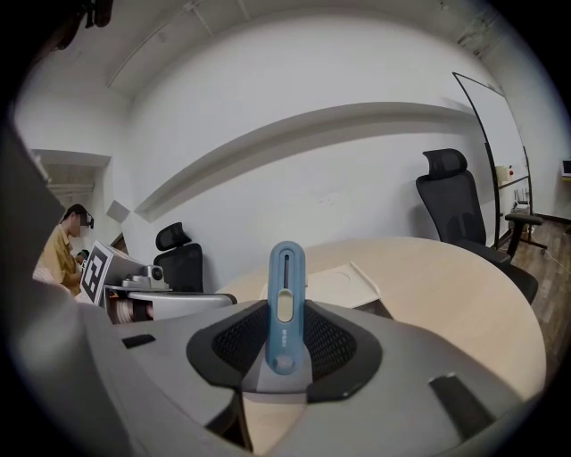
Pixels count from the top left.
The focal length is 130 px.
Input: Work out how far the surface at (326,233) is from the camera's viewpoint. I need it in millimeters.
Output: roughly 815 millimetres
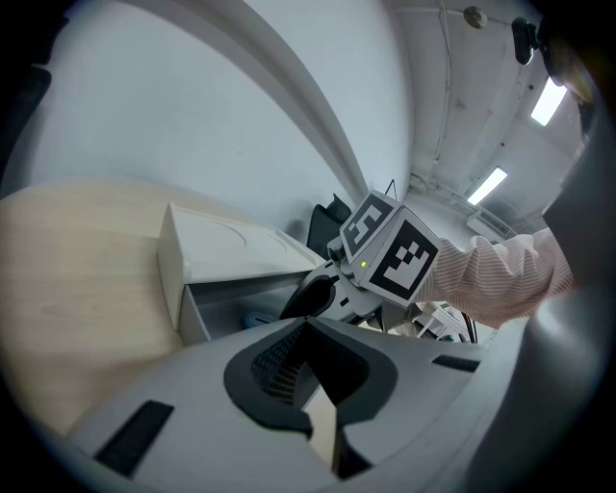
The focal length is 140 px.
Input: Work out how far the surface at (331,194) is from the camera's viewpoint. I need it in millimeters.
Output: roughly 1321 millimetres
